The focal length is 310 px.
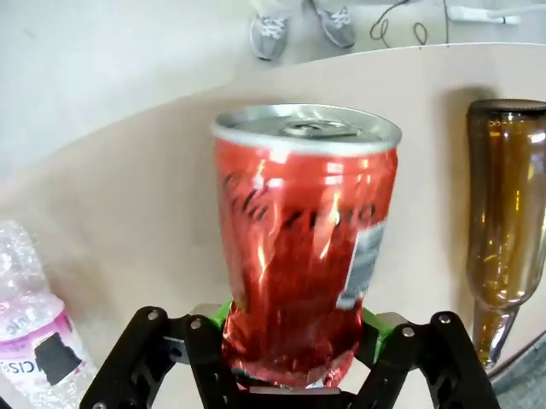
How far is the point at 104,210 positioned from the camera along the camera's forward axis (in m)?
0.137

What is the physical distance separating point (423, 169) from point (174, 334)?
143 mm

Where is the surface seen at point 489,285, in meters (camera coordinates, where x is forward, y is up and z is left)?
(0.143, -0.043, -0.124)

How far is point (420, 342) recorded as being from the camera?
9.8 centimetres

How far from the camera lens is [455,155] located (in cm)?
15.2

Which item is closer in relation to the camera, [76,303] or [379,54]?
[379,54]

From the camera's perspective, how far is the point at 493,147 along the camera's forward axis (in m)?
0.122

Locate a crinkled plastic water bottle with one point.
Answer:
(34, 333)

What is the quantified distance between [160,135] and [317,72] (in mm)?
76

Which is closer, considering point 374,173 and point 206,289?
point 374,173

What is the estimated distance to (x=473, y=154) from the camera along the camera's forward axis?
141 millimetres

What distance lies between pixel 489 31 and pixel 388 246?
0.150 meters

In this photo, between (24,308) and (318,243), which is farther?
(24,308)

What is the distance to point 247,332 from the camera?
9.7 centimetres

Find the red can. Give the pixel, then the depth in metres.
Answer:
[303,247], 0.082 metres

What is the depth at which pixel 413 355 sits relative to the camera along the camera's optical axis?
8.6 cm

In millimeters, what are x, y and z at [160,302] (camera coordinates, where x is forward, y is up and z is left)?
(158, -51, 62)

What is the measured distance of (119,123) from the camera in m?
0.125

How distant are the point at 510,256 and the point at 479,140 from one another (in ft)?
0.212
